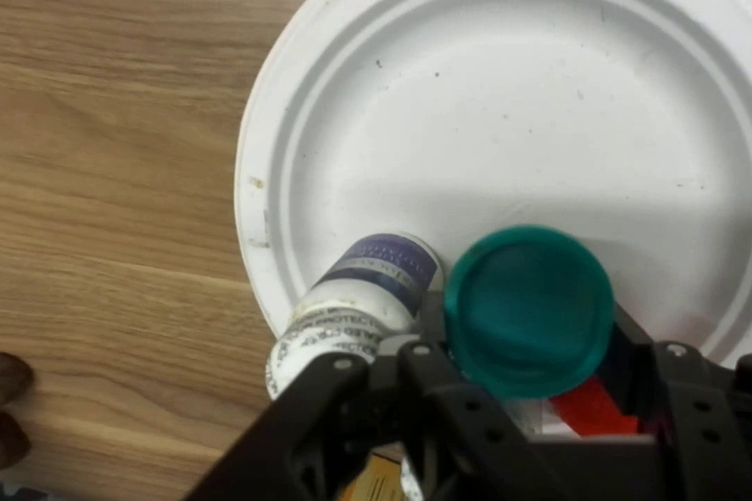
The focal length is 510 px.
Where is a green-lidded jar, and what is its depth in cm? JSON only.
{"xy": [530, 305], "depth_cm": 15.0}
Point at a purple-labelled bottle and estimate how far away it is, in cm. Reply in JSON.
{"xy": [388, 271], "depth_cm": 16.7}
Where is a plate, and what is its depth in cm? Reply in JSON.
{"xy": [567, 119], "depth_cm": 19.1}
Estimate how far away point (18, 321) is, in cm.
27.7
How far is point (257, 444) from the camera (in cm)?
9.2
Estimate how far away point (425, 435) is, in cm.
10.4
